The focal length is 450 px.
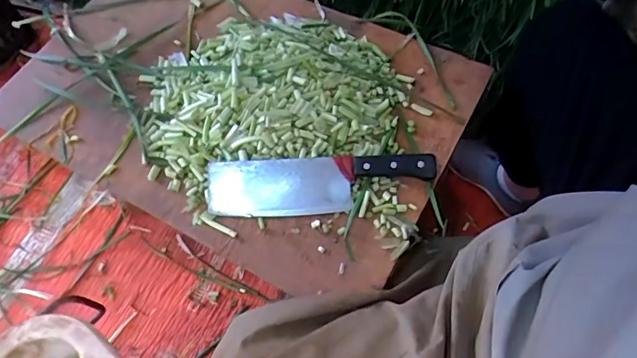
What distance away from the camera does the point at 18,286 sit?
85.9 cm

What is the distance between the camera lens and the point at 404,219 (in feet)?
1.74

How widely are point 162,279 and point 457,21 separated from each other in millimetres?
727

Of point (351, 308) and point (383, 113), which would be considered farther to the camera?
point (383, 113)

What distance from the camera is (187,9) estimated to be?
689mm

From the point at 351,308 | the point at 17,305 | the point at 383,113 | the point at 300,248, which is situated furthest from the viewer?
the point at 17,305

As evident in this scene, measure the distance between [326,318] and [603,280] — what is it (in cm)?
25.1

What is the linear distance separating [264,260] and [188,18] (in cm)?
38.8

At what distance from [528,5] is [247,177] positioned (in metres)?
0.62

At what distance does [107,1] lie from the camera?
0.73 m

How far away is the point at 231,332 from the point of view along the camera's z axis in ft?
1.54

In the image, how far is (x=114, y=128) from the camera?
0.62 meters

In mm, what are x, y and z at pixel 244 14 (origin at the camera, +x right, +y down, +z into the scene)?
(-109, -241, 666)

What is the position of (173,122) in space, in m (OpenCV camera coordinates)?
(-0.188, -0.073, 0.591)

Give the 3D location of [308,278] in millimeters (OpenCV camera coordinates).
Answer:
(-12, 113, 515)

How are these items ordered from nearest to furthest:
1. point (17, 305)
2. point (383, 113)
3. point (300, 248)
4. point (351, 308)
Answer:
point (351, 308) → point (300, 248) → point (383, 113) → point (17, 305)

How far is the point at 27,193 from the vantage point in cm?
95.2

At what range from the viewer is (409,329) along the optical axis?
1.378ft

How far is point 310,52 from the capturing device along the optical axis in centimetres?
59.6

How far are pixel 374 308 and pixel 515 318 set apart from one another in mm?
140

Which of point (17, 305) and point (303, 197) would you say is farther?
point (17, 305)

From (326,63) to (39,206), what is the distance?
0.72 m

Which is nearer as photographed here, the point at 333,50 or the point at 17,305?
the point at 333,50
